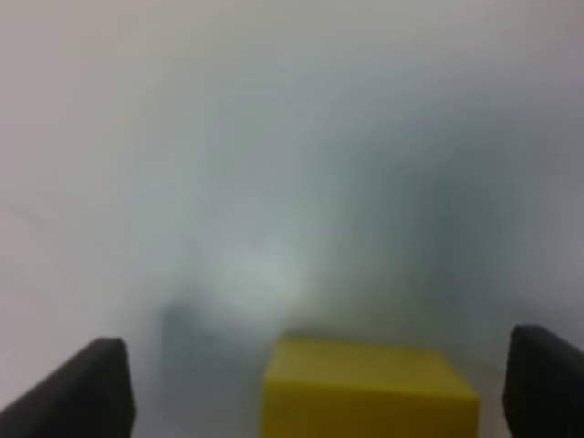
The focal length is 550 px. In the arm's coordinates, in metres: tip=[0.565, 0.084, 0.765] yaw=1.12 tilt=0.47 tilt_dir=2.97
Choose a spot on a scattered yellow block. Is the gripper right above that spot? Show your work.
Scattered yellow block: at (369, 393)
Spot straight below the gripper: (311, 363)
Offset right in the image ≈ 0.012 m
Offset up in the image ≈ -0.003 m
Image right, in the arm's axes = (cos(yaw), sin(yaw)) = (cos(1.12), sin(1.12)) = (0.436, 0.900)
Image up, in the arm's axes = (-sin(yaw), cos(yaw)) = (-0.900, 0.436)
Move = offset right * image right + offset up * image up = 0.012 * (0.436, 0.900) + (-0.003) * (-0.900, 0.436) = (0.008, 0.009) m
Goal = tip + move = (0.565, 0.084) + (0.008, 0.009) = (0.573, 0.093) m
Distance to move = sqrt(0.008^2 + 0.009^2) = 0.012 m
Lined up (within 0.02 m)? 0.012 < 0.02, so yes
